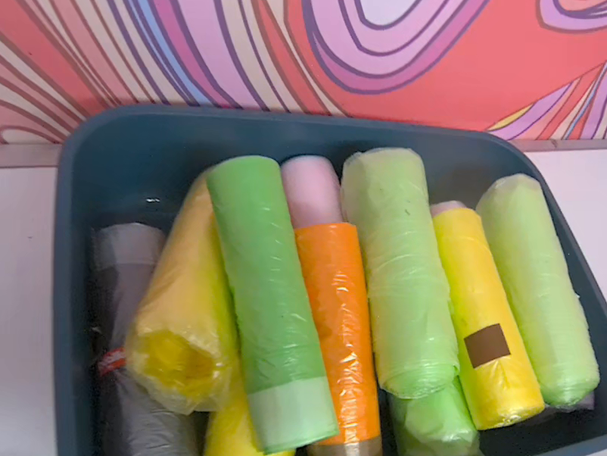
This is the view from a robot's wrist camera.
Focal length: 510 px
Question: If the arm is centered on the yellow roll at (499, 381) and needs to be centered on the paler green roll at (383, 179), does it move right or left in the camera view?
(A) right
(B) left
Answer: (B)

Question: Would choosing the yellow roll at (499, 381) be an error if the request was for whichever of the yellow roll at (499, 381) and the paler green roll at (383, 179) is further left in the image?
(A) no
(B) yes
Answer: (B)

